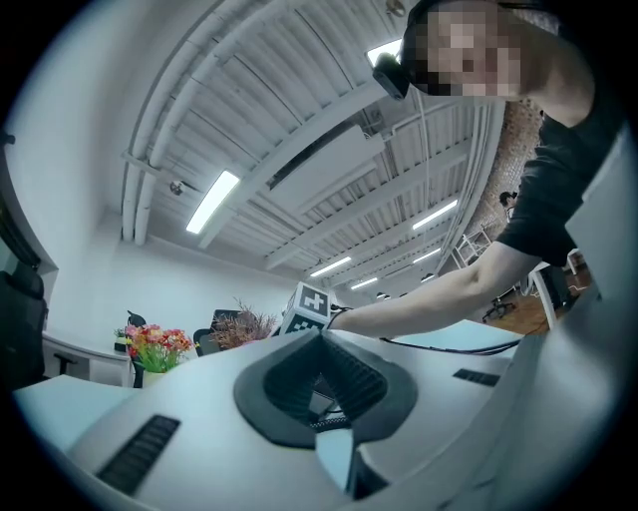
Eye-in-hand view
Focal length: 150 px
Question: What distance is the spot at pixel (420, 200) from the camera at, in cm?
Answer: 351.5

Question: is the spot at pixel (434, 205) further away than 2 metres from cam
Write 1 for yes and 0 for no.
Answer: 1

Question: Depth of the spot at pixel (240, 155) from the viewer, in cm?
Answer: 176.6

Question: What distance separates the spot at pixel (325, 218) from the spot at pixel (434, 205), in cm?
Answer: 347.8

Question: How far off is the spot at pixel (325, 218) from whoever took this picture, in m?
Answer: 3.400

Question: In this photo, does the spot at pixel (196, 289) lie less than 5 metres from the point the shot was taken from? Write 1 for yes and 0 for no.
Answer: 1

